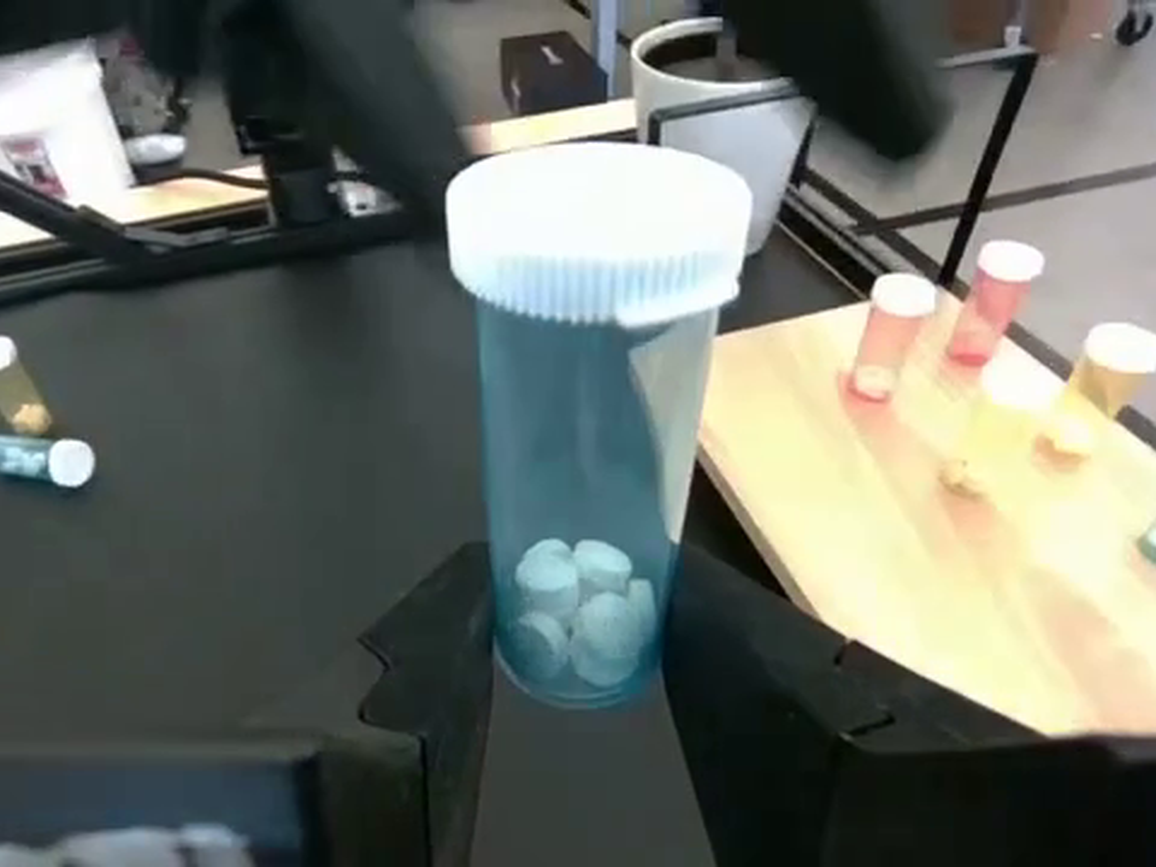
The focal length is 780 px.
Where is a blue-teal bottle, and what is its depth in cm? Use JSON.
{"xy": [581, 410], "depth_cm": 7.4}
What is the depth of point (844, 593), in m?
0.319
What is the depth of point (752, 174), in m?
0.518
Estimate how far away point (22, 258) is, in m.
0.608
